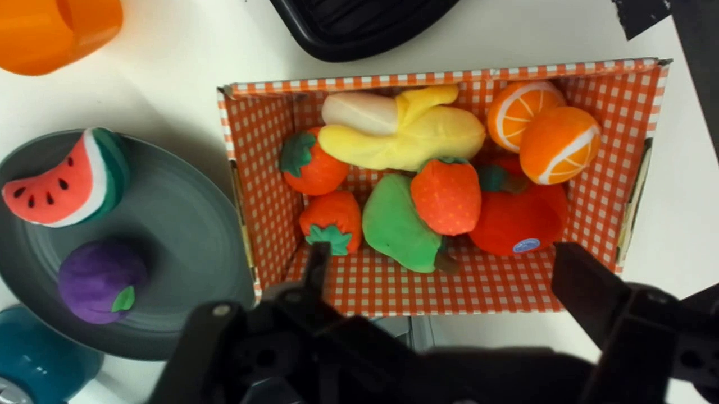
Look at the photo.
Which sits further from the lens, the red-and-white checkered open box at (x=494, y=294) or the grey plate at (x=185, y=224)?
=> grey plate
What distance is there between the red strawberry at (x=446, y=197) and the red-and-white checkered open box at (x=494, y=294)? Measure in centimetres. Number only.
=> 9.3
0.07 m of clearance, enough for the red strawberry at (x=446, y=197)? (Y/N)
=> Y
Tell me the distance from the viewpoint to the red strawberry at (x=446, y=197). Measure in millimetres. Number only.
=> 284
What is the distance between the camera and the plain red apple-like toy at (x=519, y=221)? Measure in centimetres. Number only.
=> 29.6
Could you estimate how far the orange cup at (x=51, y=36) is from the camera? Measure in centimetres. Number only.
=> 30.9
